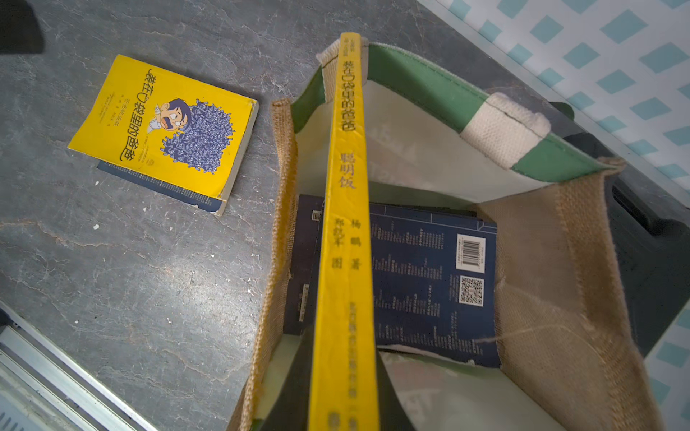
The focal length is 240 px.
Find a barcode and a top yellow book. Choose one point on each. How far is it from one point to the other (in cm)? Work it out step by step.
Barcode: at (470, 256), depth ~ 25.2 cm
Top yellow book: at (166, 126), depth ~ 33.2 cm
Difference across the image ~ 40.5 cm
Depth difference = 33.2 - 25.2 = 8.0 cm
Distance = sqrt(difference across the image**2 + depth difference**2) = sqrt(40.5**2 + 8.0**2) = 41.3 cm
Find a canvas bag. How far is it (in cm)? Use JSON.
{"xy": [461, 150], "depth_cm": 18.7}
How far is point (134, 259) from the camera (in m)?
0.345
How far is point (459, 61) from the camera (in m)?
0.381
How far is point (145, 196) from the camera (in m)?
0.351
